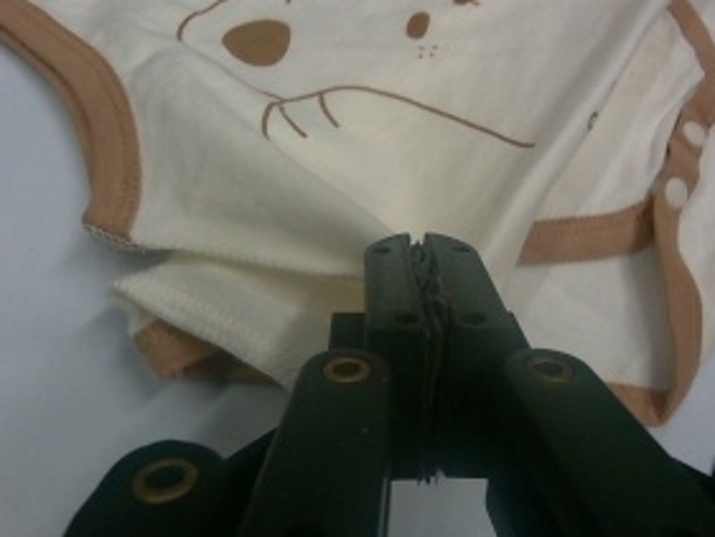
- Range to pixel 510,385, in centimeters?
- Estimated at 7.0cm.
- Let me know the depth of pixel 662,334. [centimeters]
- That's 14.1cm.
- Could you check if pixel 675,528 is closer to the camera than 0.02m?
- nope
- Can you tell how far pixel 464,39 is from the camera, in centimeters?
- Roughly 18.1cm.
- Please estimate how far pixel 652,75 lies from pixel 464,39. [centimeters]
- Somewhere around 6.7cm.
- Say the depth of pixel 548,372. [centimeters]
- Pixel 548,372 sits about 7.3cm away.
